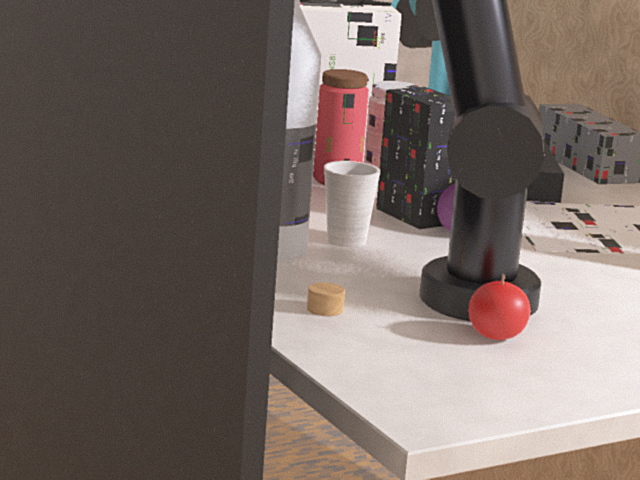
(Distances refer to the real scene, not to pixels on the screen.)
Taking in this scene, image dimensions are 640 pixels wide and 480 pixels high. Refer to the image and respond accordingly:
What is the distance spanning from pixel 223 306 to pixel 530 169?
47.6cm

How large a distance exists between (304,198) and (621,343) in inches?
15.82

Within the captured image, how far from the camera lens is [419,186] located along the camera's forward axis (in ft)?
6.226

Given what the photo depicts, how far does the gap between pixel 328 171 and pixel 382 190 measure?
0.179 m

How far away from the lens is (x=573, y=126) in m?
2.234

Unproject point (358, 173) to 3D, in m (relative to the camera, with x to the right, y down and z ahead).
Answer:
(0.046, -0.080, 1.846)

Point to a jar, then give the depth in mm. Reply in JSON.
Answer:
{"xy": [340, 119], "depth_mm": 2031}

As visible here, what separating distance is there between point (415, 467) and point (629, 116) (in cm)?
115.9

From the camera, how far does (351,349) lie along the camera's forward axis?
4.963 ft

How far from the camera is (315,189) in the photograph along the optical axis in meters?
2.048

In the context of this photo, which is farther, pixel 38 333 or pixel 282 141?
pixel 38 333

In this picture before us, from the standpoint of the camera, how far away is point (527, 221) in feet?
6.484

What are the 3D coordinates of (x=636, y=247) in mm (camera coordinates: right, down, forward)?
(392, 9, 1903)

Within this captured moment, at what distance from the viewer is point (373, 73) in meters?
2.224

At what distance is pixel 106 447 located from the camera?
4.800ft

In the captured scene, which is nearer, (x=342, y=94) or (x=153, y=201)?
(x=153, y=201)

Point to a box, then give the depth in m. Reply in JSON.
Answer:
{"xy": [591, 143], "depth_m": 2.189}

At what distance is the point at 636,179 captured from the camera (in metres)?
2.196

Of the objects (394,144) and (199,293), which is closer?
(199,293)
